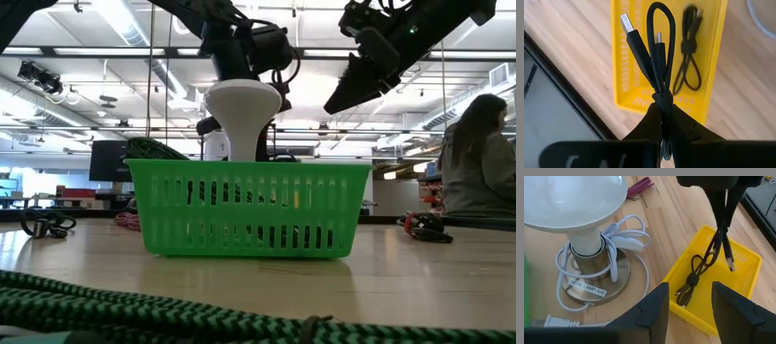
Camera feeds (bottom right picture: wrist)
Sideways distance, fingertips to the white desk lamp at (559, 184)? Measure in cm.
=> 9.1 centimeters left or so.
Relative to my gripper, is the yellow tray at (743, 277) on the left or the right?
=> Right for the yellow tray at (743, 277).
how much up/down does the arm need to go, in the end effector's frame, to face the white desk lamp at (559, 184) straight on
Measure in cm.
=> Nudge it 6.0 centimeters up.
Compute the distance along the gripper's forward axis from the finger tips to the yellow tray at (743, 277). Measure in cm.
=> Around 18.3 centimeters forward.
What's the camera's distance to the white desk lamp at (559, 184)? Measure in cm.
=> Roughly 12.6 centimeters from the viewpoint.
